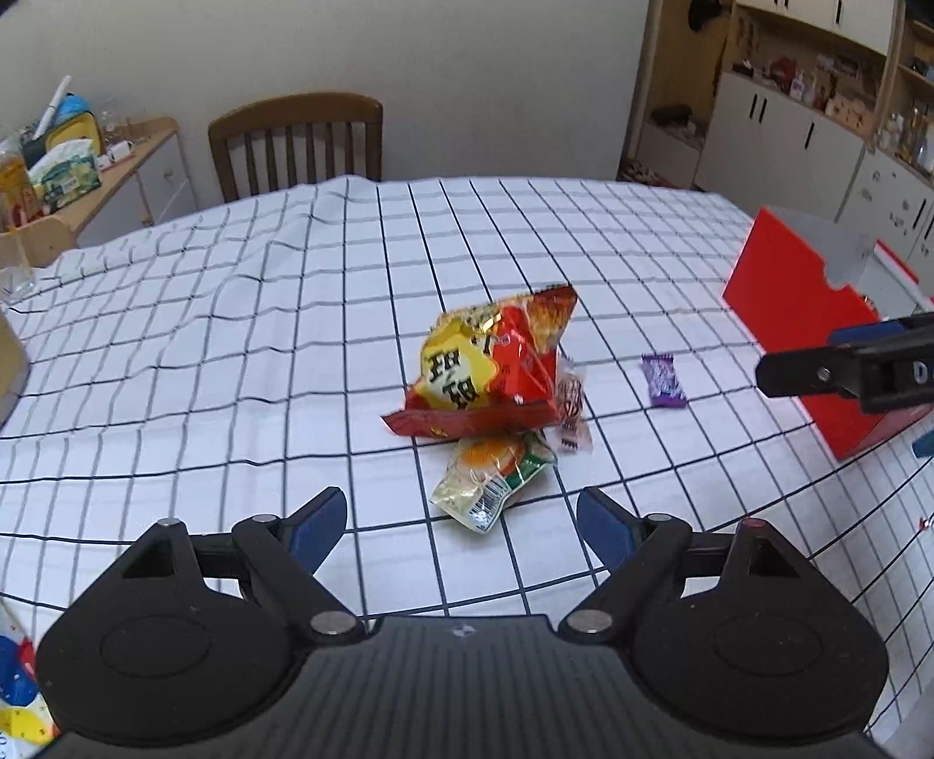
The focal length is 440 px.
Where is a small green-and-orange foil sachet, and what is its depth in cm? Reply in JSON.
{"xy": [495, 475], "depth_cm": 19.4}
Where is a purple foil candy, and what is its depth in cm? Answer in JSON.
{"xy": [662, 380], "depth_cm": 28.2}
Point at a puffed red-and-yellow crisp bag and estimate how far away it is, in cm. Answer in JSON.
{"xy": [487, 368], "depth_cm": 20.0}
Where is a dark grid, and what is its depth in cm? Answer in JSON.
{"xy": [233, 380], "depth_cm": 26.4}
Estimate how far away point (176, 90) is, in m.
0.679
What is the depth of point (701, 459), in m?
0.243
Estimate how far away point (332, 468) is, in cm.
22.8
